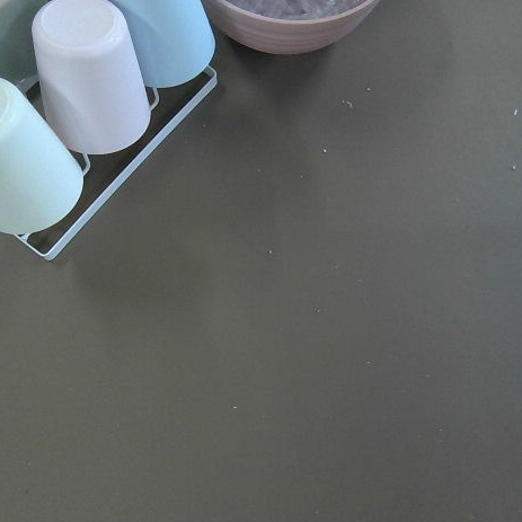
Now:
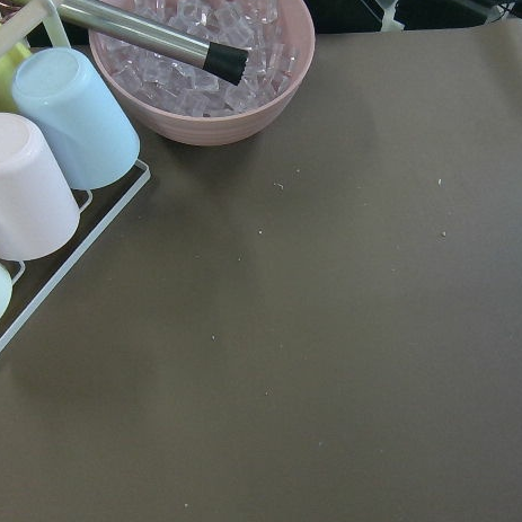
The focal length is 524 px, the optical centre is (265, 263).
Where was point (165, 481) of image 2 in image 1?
[216, 383]
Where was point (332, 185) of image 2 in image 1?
[402, 107]
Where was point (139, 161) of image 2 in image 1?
[207, 66]
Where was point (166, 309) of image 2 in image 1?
[225, 219]
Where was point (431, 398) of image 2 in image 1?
[483, 331]
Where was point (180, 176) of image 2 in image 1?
[247, 86]
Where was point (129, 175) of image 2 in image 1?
[195, 81]
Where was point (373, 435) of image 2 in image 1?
[422, 360]
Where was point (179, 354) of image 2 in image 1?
[237, 265]
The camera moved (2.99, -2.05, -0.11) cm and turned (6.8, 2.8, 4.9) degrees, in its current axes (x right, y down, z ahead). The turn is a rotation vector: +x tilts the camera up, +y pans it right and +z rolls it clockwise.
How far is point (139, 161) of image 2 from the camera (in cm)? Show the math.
Same point in image 1: (207, 66)
Lens distortion: small
Without the rotation = (207, 66) rotated by (-6.8, -2.8, -4.9) degrees = (170, 140)
Parallax in x = 170 - 139 = 31 px
Pixels from centre = 170 - 265 = -95 px
Depth = (focal length * move right - pixels from centre * move ahead) / parallax = (524 * 2.99 - (-95) * (-0.11)) / 31 = (1566.76 - 10.45) / 31 = 1556.31 / 31 = 50.2 cm
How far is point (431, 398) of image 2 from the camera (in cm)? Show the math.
Same point in image 1: (483, 331)
Lens distortion: small
Without the rotation = (483, 331) rotated by (-6.8, -2.8, -4.9) degrees = (465, 375)
Parallax in x = 465 - 431 = 34 px
Pixels from centre = 465 - 265 = 200 px
Depth = (focal length * move right - pixels from centre * move ahead) / parallax = (524 * 2.99 - 200 * (-0.11)) / 34 = (1566.76 - (-22)) / 34 = 1588.76 / 34 = 46.7 cm
